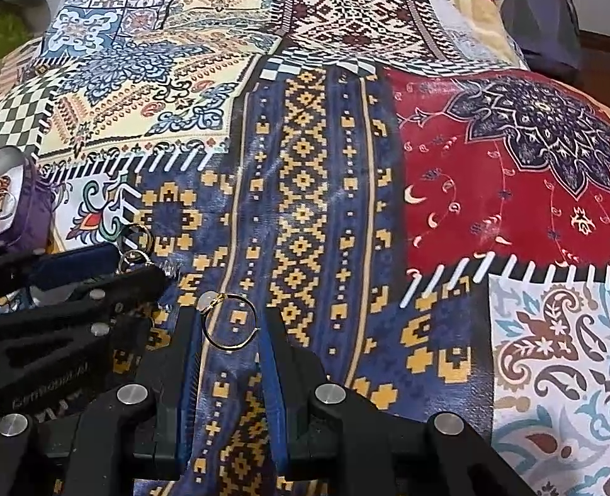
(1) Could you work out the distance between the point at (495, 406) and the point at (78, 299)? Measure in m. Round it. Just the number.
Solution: 0.15
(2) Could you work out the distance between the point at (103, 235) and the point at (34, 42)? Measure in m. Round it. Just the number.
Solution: 1.02
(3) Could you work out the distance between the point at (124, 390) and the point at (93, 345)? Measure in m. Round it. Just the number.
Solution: 0.05
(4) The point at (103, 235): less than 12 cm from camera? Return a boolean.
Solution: False
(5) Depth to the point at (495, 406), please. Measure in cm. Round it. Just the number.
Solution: 10
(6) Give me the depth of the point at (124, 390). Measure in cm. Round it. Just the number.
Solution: 7
